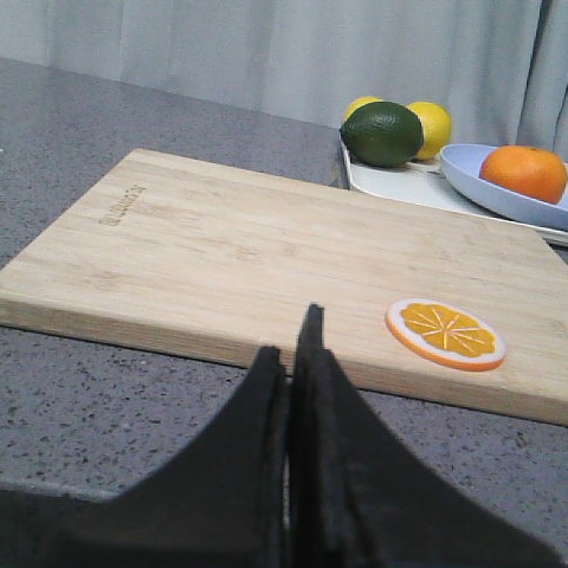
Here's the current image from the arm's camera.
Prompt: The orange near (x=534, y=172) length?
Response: about 7.2 centimeters

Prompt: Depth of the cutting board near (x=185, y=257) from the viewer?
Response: about 31.0 centimeters

